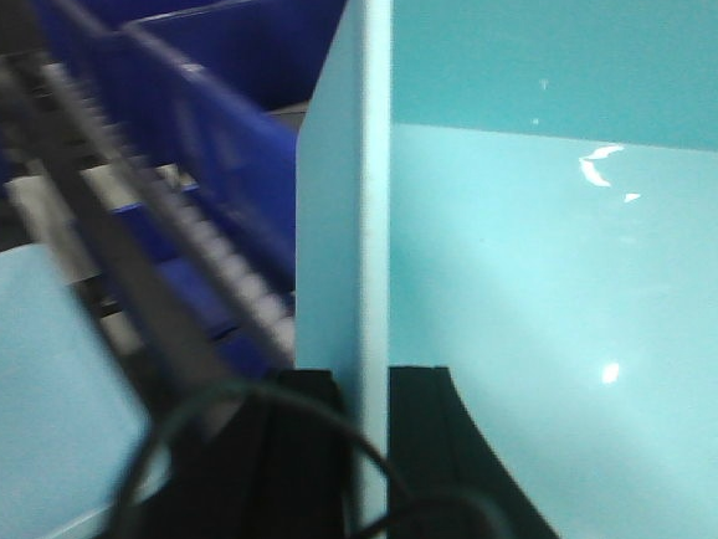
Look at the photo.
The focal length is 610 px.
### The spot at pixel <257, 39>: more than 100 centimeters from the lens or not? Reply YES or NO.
NO

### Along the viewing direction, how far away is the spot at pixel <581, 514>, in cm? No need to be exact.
roughly 19 centimeters

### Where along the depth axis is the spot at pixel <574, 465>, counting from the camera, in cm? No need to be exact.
roughly 20 centimeters

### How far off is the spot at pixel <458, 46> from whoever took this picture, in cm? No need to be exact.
roughly 20 centimeters

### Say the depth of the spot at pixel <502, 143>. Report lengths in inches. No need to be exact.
roughly 9 inches

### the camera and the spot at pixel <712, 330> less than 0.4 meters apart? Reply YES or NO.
YES

